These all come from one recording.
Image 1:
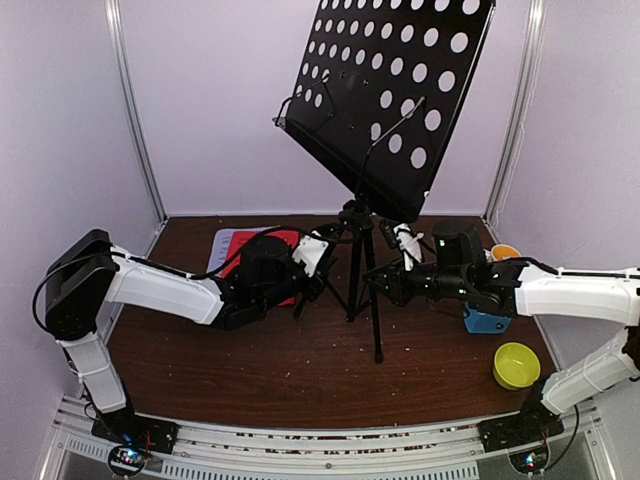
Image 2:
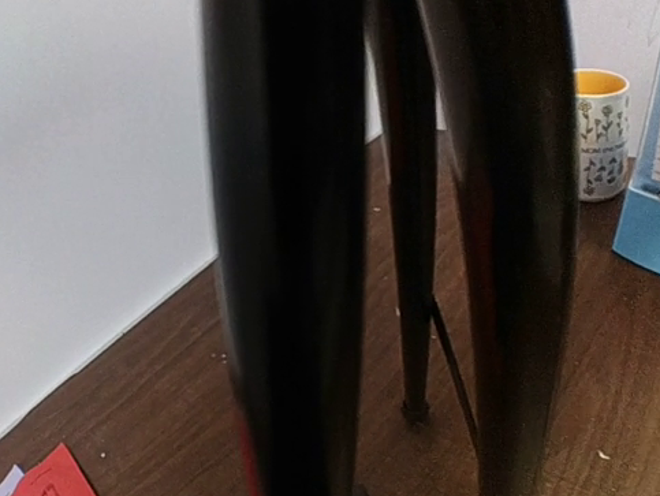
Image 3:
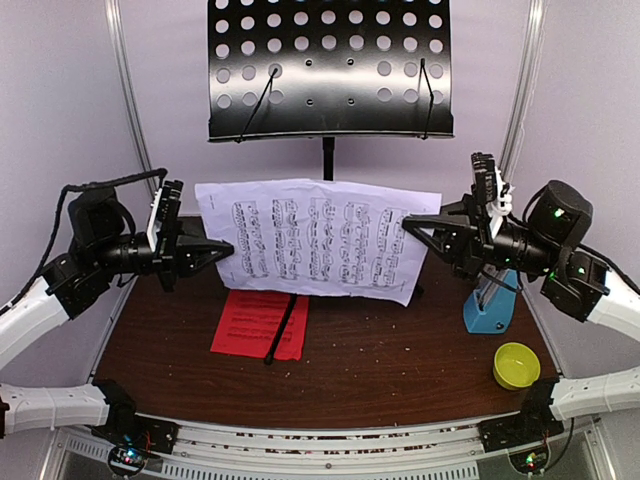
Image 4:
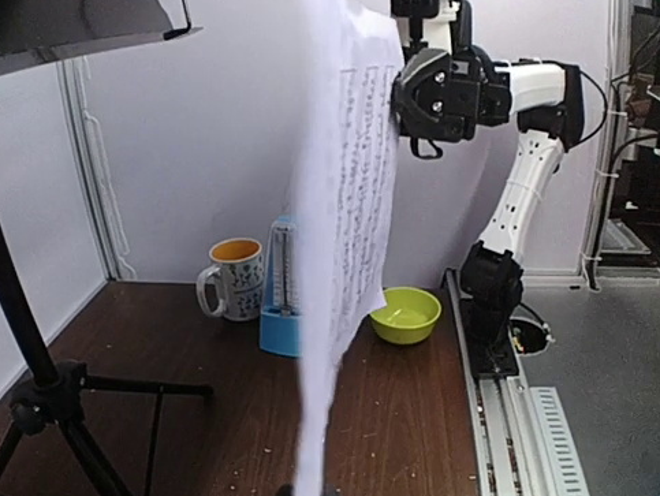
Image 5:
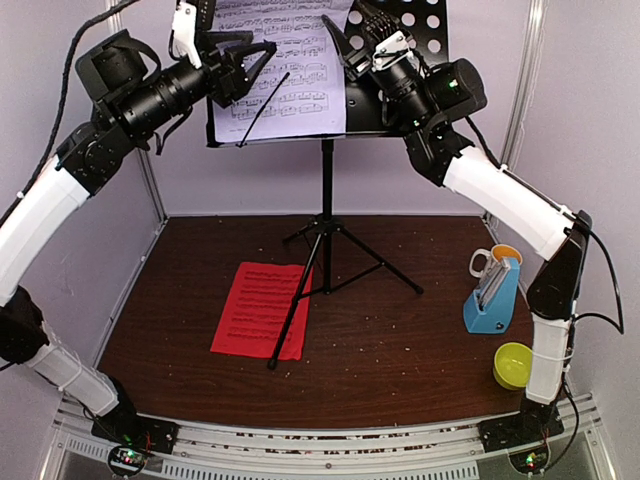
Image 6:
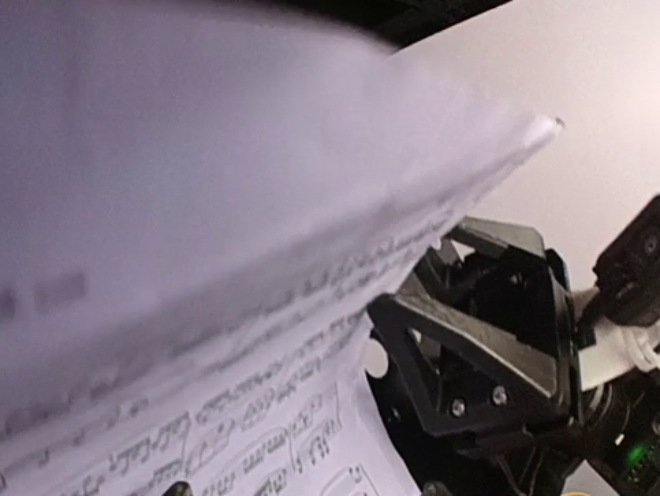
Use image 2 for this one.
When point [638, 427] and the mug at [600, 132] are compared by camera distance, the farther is the mug at [600, 132].
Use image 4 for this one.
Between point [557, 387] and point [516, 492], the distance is 0.195 m.
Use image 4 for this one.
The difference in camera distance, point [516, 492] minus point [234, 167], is -0.415 m.
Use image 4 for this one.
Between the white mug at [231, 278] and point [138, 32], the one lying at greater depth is the white mug at [231, 278].
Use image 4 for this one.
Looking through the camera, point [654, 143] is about 0.686 m away.
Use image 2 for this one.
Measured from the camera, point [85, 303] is 0.460 m away.
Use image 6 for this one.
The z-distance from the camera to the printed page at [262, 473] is 0.161 m.
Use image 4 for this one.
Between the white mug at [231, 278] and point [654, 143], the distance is 0.787 m.
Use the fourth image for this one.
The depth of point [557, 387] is 0.575 m.
